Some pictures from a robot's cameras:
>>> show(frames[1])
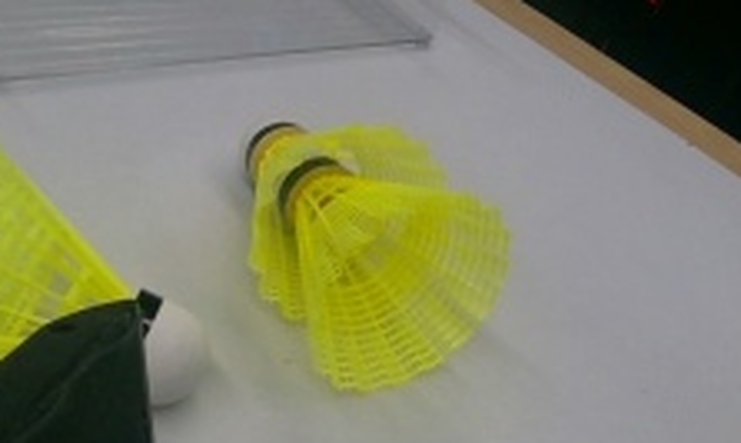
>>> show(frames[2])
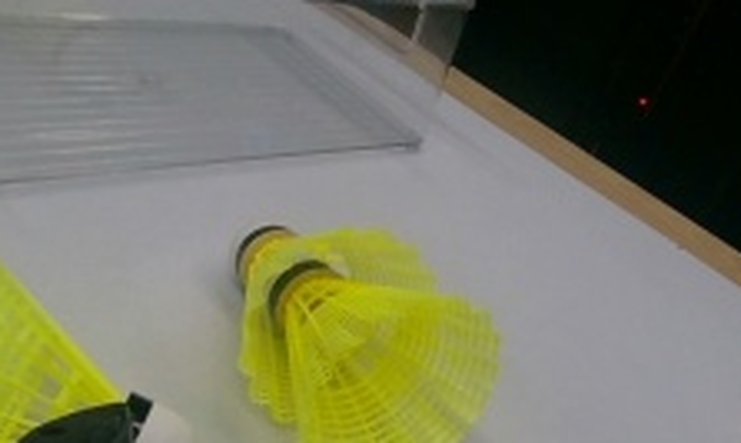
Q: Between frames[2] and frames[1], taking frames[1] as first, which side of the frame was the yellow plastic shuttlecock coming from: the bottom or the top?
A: the top
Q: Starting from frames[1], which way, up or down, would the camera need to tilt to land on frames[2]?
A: up
